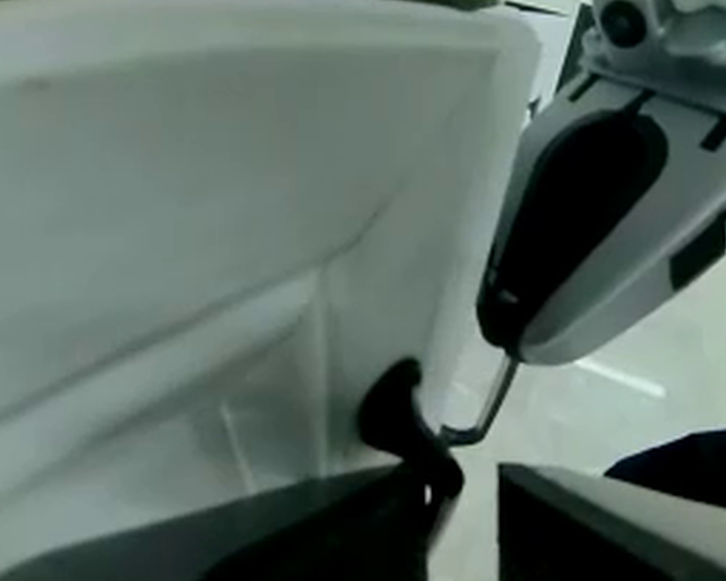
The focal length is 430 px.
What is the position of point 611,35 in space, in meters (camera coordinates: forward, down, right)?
(0.117, -0.091, 0.083)

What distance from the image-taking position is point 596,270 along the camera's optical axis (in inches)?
4.30

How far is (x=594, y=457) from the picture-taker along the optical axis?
26.91 inches

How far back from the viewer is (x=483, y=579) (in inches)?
21.31

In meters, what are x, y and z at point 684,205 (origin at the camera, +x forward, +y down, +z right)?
(0.094, -0.023, 0.088)

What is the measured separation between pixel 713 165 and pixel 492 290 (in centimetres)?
7.9

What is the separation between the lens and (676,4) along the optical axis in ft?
0.314

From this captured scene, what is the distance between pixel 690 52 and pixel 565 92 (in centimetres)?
5.8

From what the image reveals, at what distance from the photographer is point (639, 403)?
0.766 meters

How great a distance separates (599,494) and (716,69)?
0.409 ft

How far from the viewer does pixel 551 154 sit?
13.8cm

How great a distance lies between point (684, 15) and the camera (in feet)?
0.311

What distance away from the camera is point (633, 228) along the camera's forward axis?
0.105m

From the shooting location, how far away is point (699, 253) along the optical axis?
10.1cm

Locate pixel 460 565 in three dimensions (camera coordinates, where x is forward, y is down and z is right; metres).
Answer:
(0.560, 0.405, 0.124)
